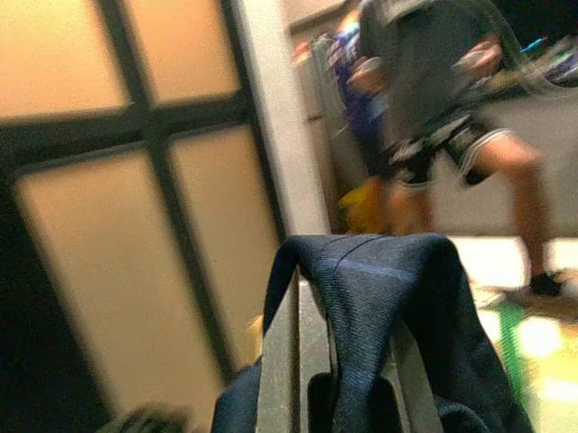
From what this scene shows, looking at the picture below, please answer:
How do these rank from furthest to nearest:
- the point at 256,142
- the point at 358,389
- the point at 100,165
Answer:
1. the point at 256,142
2. the point at 100,165
3. the point at 358,389

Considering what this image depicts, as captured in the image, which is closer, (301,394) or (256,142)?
(301,394)

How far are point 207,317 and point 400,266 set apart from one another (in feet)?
3.180

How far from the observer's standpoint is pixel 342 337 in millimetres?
70

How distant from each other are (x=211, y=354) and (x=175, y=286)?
252 millimetres

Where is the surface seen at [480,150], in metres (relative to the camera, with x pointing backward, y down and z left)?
(-1.134, -0.193, -0.593)

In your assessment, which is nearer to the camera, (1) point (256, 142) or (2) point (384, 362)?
(2) point (384, 362)

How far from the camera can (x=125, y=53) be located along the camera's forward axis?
78.0cm

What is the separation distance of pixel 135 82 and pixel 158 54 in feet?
0.304

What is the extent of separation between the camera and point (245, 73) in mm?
1023

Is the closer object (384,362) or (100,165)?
(384,362)

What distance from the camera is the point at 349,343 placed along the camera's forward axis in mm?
69

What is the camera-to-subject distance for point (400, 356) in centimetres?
7.0

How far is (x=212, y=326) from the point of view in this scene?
99.8cm

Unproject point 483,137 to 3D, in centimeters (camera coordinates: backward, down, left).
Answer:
(-113.3, -23.3, -60.5)

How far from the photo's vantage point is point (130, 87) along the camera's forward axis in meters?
0.796

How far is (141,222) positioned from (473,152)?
0.999m

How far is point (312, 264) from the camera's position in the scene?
86mm

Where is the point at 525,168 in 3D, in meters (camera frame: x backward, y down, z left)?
(-1.051, -0.127, -0.681)

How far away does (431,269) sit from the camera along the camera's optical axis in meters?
0.093

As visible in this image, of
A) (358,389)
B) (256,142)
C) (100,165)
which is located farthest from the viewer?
(256,142)

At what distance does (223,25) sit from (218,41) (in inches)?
1.86

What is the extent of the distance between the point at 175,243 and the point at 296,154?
1.703 feet
